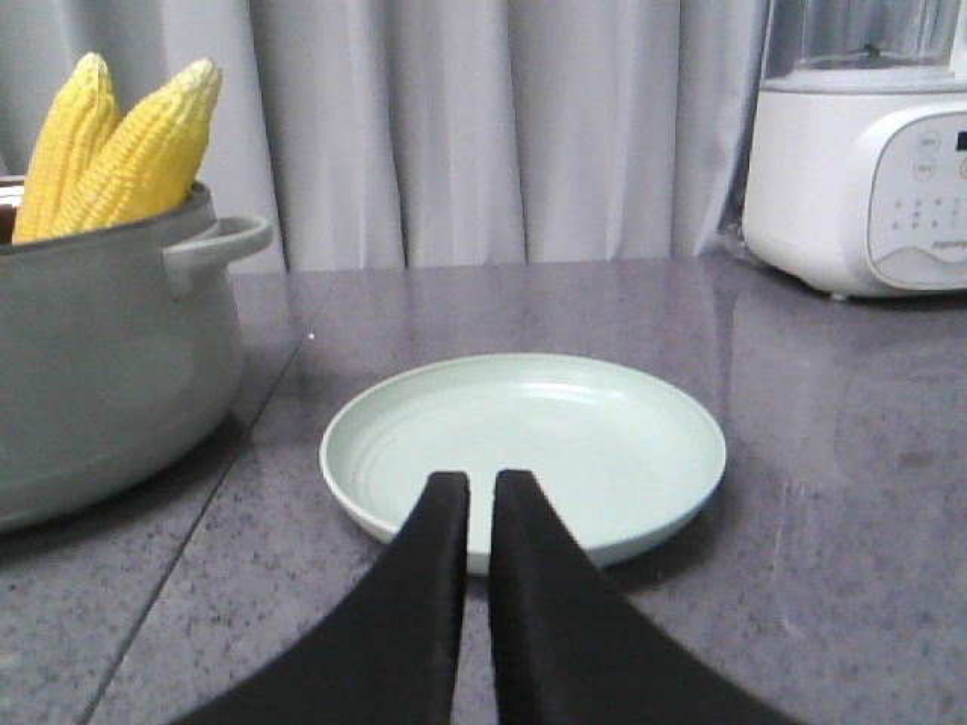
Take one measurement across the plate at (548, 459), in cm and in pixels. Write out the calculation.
Actual size ≈ 18.7 cm
Edge pixels: (322, 474), (724, 449)
Size in the image = √((724 − 322)² + (474 − 449)²) = 403 px
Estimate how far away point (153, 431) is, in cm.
36.0
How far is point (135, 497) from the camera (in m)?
0.383
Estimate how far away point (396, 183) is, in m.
0.770
